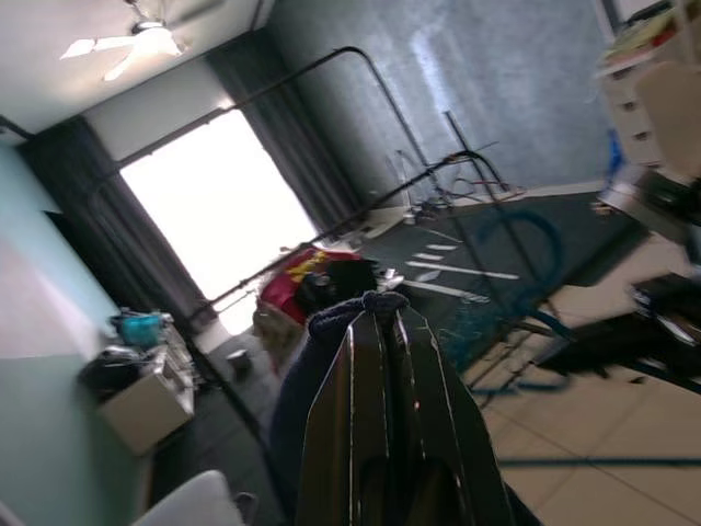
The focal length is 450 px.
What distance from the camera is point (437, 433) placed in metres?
0.069

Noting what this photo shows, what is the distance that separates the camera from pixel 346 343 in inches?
3.31

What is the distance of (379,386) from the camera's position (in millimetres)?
76

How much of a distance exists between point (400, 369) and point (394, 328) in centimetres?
1.3

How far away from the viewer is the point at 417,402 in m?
0.074

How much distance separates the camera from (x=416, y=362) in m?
0.082

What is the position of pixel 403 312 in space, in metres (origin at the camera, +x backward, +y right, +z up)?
(-0.100, 0.011, -0.012)

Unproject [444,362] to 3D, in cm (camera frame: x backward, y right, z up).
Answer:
(-8.5, 1.7, -1.9)

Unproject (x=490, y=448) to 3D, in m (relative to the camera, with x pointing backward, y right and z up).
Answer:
(-0.069, 0.021, -0.029)

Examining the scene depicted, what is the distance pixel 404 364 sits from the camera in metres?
0.082

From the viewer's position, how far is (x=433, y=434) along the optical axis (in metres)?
0.069

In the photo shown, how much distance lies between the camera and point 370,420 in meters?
0.071

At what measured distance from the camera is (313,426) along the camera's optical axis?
0.238 ft
